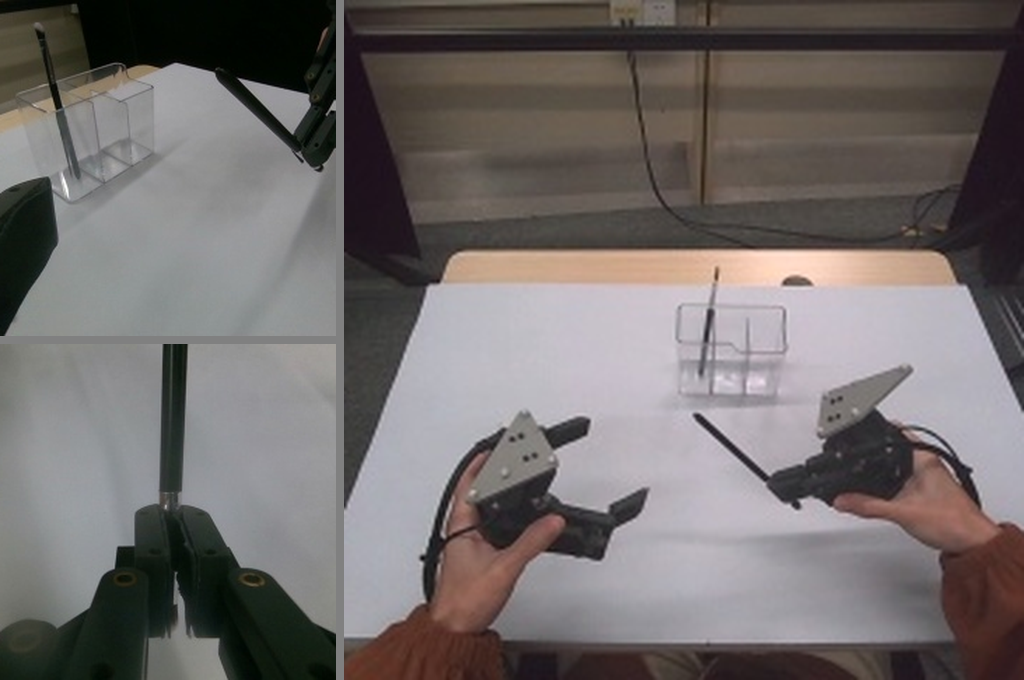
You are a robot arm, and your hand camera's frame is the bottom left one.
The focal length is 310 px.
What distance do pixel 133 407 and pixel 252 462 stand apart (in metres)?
0.107

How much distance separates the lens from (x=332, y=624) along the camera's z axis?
0.166 metres

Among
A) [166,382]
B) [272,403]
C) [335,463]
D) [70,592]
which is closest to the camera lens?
[166,382]

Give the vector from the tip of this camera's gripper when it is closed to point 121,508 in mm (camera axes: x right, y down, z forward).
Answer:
(-32, -9, 94)

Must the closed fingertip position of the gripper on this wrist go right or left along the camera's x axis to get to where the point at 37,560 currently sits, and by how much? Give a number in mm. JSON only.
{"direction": "left", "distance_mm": 85}

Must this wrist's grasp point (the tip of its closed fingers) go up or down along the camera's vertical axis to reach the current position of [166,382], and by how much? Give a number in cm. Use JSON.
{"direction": "up", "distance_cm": 3.9}

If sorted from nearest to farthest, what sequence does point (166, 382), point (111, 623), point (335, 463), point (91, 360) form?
1. point (111, 623)
2. point (166, 382)
3. point (335, 463)
4. point (91, 360)

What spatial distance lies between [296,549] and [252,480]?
5.3 cm

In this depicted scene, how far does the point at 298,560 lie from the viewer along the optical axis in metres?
0.183

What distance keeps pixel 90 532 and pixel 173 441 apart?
0.134 m

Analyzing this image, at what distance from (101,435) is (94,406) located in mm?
35

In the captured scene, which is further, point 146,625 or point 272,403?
point 272,403

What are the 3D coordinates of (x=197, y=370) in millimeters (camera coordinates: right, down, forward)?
(26, -123, 266)

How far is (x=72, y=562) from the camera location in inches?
7.49

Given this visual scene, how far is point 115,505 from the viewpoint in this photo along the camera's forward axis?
0.208 m

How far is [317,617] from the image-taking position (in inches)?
6.60

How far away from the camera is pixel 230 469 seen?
0.216 metres

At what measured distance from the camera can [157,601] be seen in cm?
7.3

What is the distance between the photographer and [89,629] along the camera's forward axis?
54mm

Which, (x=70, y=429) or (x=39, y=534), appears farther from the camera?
(x=70, y=429)

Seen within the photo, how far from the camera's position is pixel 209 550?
75mm

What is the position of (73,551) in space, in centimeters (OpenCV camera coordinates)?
(-6.2, 2.6, 19.4)

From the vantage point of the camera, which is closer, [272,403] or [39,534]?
[39,534]

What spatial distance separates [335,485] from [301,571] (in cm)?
6.4

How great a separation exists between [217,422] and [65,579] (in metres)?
0.158

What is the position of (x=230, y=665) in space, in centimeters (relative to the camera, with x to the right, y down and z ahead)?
(1.4, 3.5, 7.0)

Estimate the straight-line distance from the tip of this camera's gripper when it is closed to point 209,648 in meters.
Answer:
0.086
